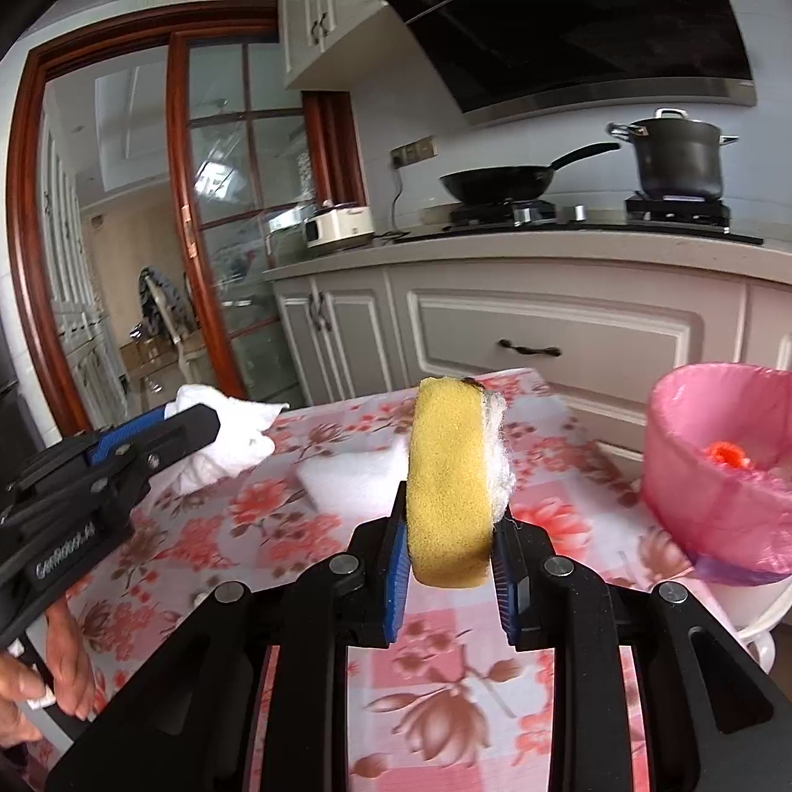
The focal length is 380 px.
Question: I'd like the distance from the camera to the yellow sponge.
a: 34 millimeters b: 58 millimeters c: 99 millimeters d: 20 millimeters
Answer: c

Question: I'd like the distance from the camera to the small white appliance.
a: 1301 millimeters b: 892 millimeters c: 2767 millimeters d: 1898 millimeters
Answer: a

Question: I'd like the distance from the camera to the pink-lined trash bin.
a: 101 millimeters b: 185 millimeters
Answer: b

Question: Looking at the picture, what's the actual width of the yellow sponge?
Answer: 22 millimeters

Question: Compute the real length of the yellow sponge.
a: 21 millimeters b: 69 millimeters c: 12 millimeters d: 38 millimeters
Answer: b

